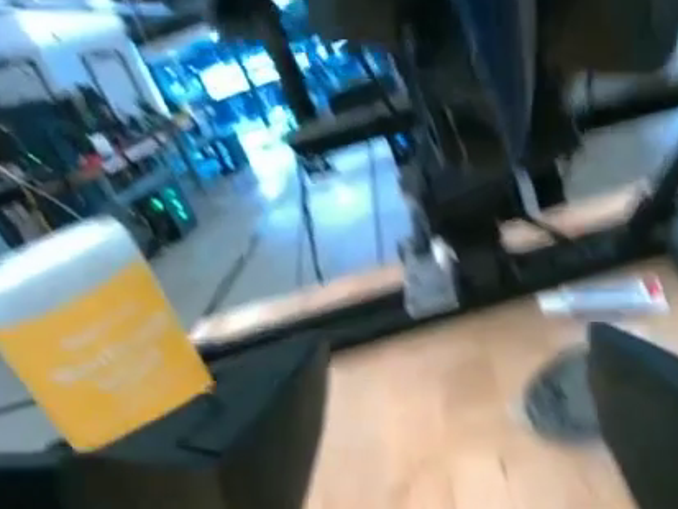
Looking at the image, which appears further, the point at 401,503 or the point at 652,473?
the point at 401,503

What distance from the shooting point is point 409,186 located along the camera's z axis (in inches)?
19.08

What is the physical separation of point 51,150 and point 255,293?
241.7 centimetres

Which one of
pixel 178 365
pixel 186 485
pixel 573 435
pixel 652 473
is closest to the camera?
pixel 186 485

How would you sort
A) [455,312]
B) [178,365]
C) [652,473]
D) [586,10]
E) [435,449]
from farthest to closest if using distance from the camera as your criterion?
1. [455,312]
2. [178,365]
3. [435,449]
4. [586,10]
5. [652,473]

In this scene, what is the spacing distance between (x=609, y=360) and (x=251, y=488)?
6.4cm

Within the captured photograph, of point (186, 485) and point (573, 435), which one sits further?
point (573, 435)

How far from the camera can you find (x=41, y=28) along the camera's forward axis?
5014mm

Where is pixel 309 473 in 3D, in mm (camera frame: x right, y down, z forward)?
(-5, 39, 95)

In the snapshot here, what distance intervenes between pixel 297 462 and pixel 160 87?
5.733 m

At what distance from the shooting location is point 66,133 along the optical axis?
4542mm

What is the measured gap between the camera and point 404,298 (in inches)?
21.44

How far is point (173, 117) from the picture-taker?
5374 millimetres

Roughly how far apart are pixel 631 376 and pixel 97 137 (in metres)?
5.193

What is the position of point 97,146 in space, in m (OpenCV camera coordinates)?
(-1.988, -0.898, 4.679)

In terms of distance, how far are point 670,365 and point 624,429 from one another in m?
0.015

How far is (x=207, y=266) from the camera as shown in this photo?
3789 mm

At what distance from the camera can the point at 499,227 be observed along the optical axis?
1.662 feet

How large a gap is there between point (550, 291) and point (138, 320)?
344mm

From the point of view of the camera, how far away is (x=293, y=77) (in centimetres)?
105.1

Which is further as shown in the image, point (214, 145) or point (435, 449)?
point (214, 145)

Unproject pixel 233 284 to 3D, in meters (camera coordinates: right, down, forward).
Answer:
(-0.618, 0.182, 3.303)

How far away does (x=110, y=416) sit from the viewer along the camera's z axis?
15.23 inches
